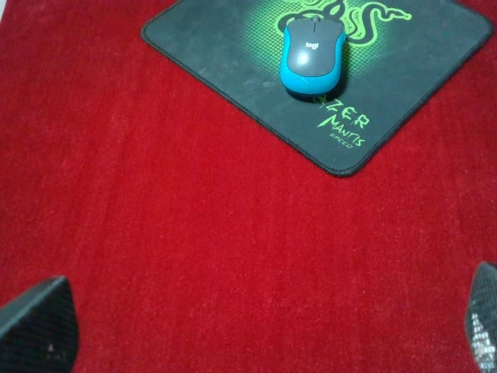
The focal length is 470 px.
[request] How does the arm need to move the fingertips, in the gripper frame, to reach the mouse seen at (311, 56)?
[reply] Right: 2.0 inches, then up: 0.8 inches, then forward: 12.9 inches.
